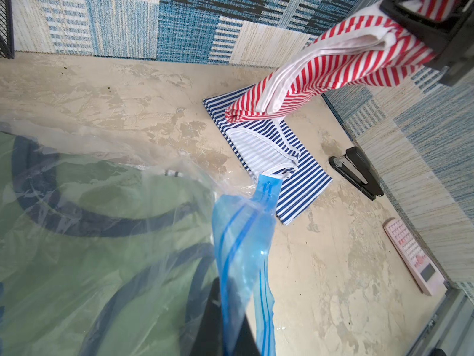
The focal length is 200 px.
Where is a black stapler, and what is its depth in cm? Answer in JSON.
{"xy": [351, 165], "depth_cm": 50.5}
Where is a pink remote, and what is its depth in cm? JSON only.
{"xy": [422, 268], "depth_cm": 45.5}
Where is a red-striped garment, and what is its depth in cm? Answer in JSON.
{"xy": [381, 68], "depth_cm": 23.4}
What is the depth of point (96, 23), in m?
0.372
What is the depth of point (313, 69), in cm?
25.0
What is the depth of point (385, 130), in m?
0.576
